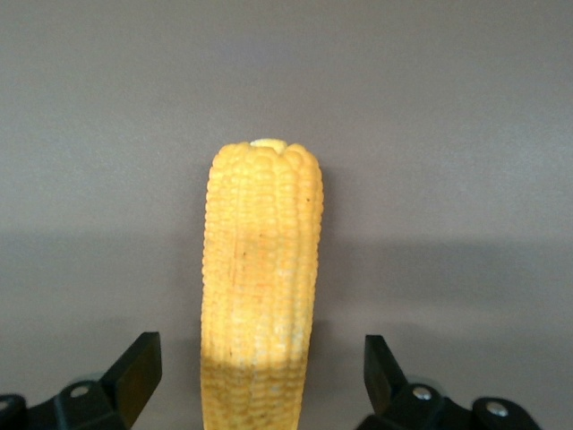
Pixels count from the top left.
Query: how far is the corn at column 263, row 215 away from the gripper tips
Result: Approx. 6.8 centimetres
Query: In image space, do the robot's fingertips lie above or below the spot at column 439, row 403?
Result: Above
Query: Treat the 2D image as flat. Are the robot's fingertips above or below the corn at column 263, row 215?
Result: Below
